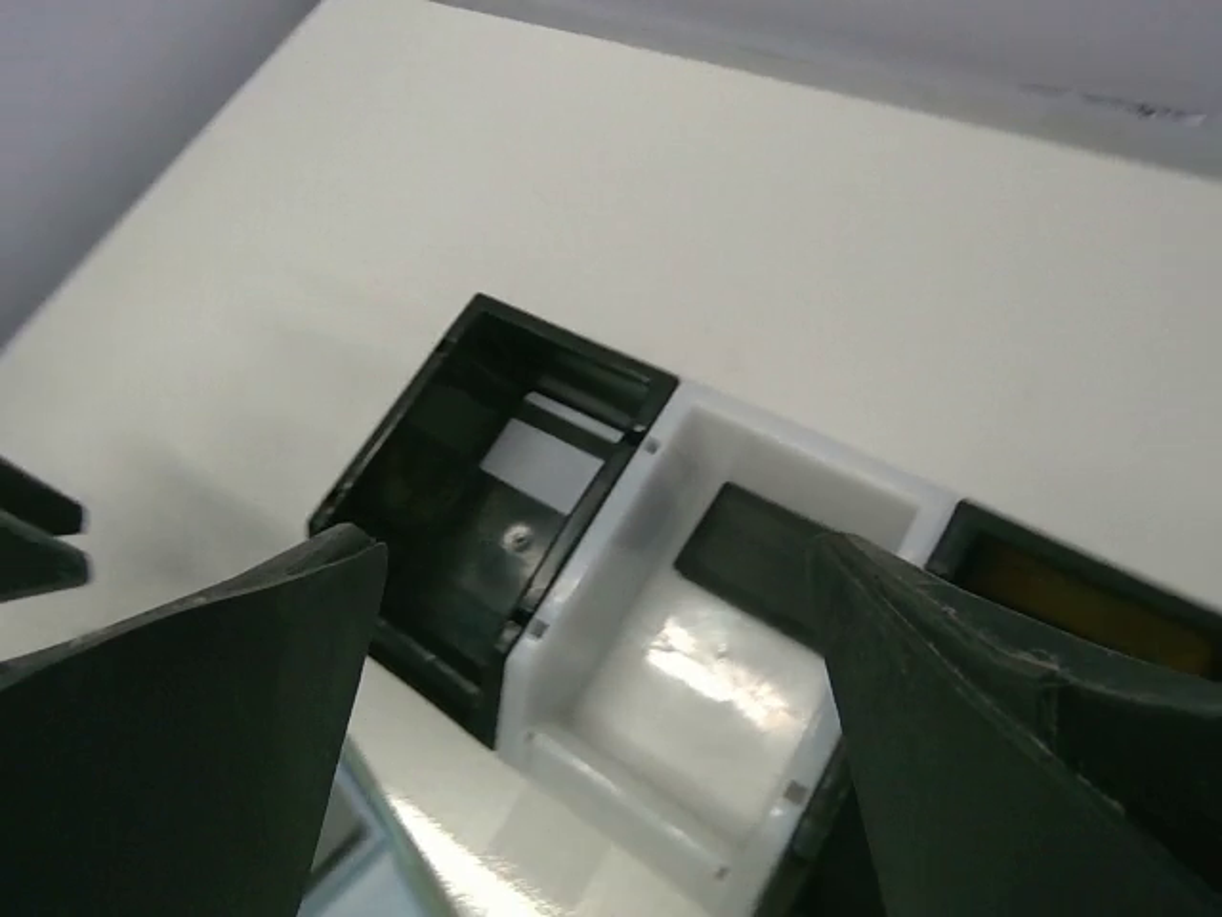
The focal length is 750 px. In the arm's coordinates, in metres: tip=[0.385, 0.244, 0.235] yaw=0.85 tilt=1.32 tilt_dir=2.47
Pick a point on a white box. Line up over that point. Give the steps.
White box: at (573, 574)
Where the gripper would land: (694, 701)
Error right in the picture: about -0.039 m
Error up in the picture: about 0.040 m
Picture right, in the arm's axes = (cos(yaw), sin(yaw)) = (cos(0.85), sin(0.85)) = (0.660, 0.751)
Picture up, in the arm's axes = (-sin(yaw), cos(yaw)) = (-0.751, 0.660)
Move = error right * picture right + error up * picture up = -0.039 * (0.660, 0.751) + 0.040 * (-0.751, 0.660) = (-0.056, -0.003) m
Target = tip + move = (0.385, 0.244) + (-0.056, -0.003) = (0.329, 0.241) m
Length of the move = sqrt((-0.056)^2 + (-0.003)^2) = 0.056 m
Already lined up (within 0.02 m)? 0.056 >= 0.02, so no
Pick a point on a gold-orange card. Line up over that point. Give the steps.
Gold-orange card: at (1079, 583)
Where the gripper would land: (694, 701)
Error right in the picture: about 0.147 m
Error up in the picture: about 0.028 m
Picture right, in the arm's axes = (cos(yaw), sin(yaw)) = (cos(0.85), sin(0.85)) = (0.660, 0.751)
Picture up, in the arm's axes = (-sin(yaw), cos(yaw)) = (-0.751, 0.660)
Move = error right * picture right + error up * picture up = 0.147 * (0.660, 0.751) + 0.028 * (-0.751, 0.660) = (0.076, 0.129) m
Target = tip + move = (0.385, 0.244) + (0.076, 0.129) = (0.461, 0.373) m
Length of the move = sqrt(0.076^2 + 0.129^2) = 0.150 m
Already lined up (within 0.02 m)? 0.150 >= 0.02, so no
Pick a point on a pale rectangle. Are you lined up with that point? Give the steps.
Pale rectangle: at (535, 459)
Where the gripper would land: (694, 701)
Error right in the picture: about -0.080 m
Error up in the picture: about 0.128 m
Picture right, in the arm's axes = (cos(yaw), sin(yaw)) = (cos(0.85), sin(0.85)) = (0.660, 0.751)
Picture up, in the arm's axes = (-sin(yaw), cos(yaw)) = (-0.751, 0.660)
Move = error right * picture right + error up * picture up = -0.080 * (0.660, 0.751) + 0.128 * (-0.751, 0.660) = (-0.149, 0.024) m
Target = tip + move = (0.385, 0.244) + (-0.149, 0.024) = (0.236, 0.268) m
Length of the move = sqrt((-0.149)^2 + 0.024^2) = 0.151 m
Lined up (within 0.02 m)? 0.151 >= 0.02, so no
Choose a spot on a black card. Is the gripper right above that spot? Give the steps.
Black card: at (749, 551)
Where the gripper would land: (694, 701)
Error right in the picture: about 0.031 m
Error up in the picture: about 0.068 m
Picture right, in the arm's axes = (cos(yaw), sin(yaw)) = (cos(0.85), sin(0.85)) = (0.660, 0.751)
Picture up, in the arm's axes = (-sin(yaw), cos(yaw)) = (-0.751, 0.660)
Move = error right * picture right + error up * picture up = 0.031 * (0.660, 0.751) + 0.068 * (-0.751, 0.660) = (-0.031, 0.068) m
Target = tip + move = (0.385, 0.244) + (-0.031, 0.068) = (0.354, 0.312) m
Length of the move = sqrt((-0.031)^2 + 0.068^2) = 0.075 m
Lined up (within 0.02 m)? 0.075 >= 0.02, so no
